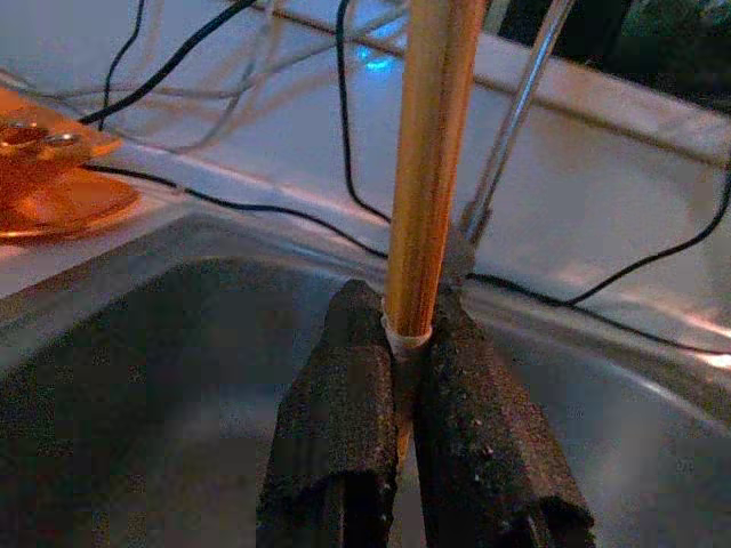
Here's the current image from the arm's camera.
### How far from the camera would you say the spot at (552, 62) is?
The depth is 41.0 centimetres.

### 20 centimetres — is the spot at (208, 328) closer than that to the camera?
No

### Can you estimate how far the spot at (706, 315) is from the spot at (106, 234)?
61.2 centimetres

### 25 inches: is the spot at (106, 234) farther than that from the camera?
No

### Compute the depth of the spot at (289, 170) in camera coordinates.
The camera is 48.0 centimetres from the spot at (289, 170).

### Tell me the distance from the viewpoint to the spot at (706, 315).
That's 51.8 centimetres.

